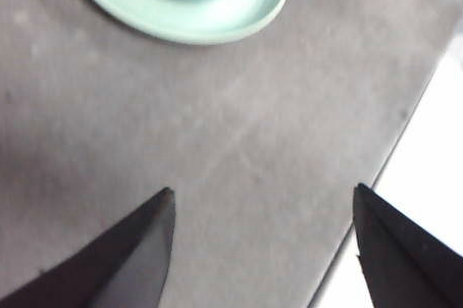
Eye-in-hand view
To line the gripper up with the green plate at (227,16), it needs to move 35 mm to the left.
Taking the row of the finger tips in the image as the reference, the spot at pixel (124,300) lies below it.
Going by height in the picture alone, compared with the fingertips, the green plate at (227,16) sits higher.
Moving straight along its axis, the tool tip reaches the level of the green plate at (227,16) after 308 mm.
